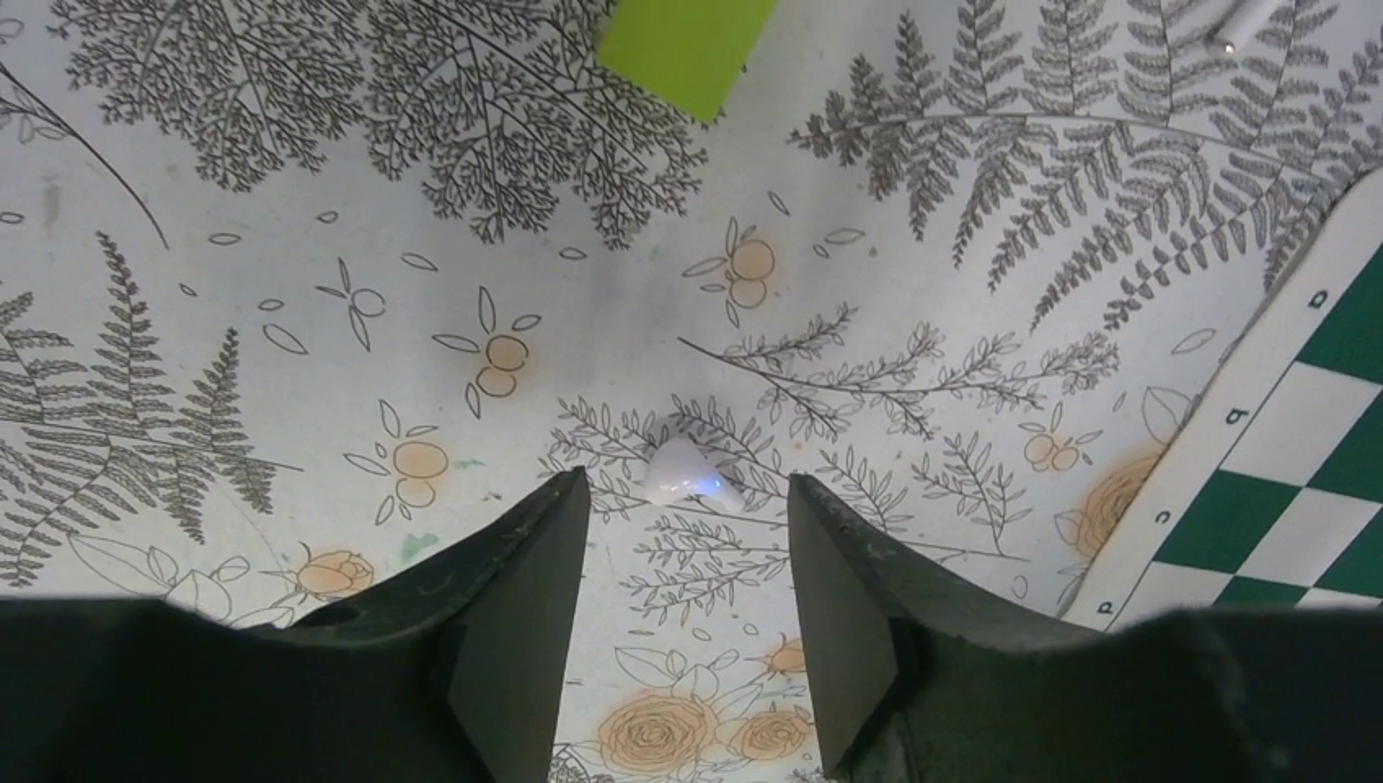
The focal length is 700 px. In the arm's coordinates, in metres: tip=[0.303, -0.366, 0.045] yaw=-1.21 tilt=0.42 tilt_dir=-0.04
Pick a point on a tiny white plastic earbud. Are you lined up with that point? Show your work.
Tiny white plastic earbud: pixel (679, 477)
Spot straight below the gripper: (663, 413)
Error right in the picture ~ 0.003 m
Error up in the picture ~ -0.017 m
Picture right, in the arm's axes = (cos(yaw), sin(yaw)) = (cos(-1.21), sin(-1.21)) = (0.353, -0.936)
Picture up, in the arm's axes = (-sin(yaw), cos(yaw)) = (0.936, 0.353)
Move = error right * picture right + error up * picture up = 0.003 * (0.353, -0.936) + (-0.017) * (0.936, 0.353) = (-0.015, -0.009) m
Target = tip + move = (0.303, -0.366) + (-0.015, -0.009) = (0.288, -0.375) m
Length of the move = sqrt((-0.015)**2 + (-0.009)**2) = 0.017 m
Lined up (within 0.02 m)? 0.017 < 0.02, so yes
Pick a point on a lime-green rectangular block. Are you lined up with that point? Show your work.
Lime-green rectangular block: pixel (679, 41)
Spot straight below the gripper: (663, 413)
Error right in the picture ~ 0.003 m
Error up in the picture ~ 0.084 m
Picture right, in the arm's axes = (cos(yaw), sin(yaw)) = (cos(-1.21), sin(-1.21)) = (0.353, -0.936)
Picture up, in the arm's axes = (-sin(yaw), cos(yaw)) = (0.936, 0.353)
Move = error right * picture right + error up * picture up = 0.003 * (0.353, -0.936) + 0.084 * (0.936, 0.353) = (0.080, 0.027) m
Target = tip + move = (0.303, -0.366) + (0.080, 0.027) = (0.383, -0.339) m
Length of the move = sqrt(0.080**2 + 0.027**2) = 0.084 m
Lined up (within 0.02 m)? 0.084 >= 0.02, so no
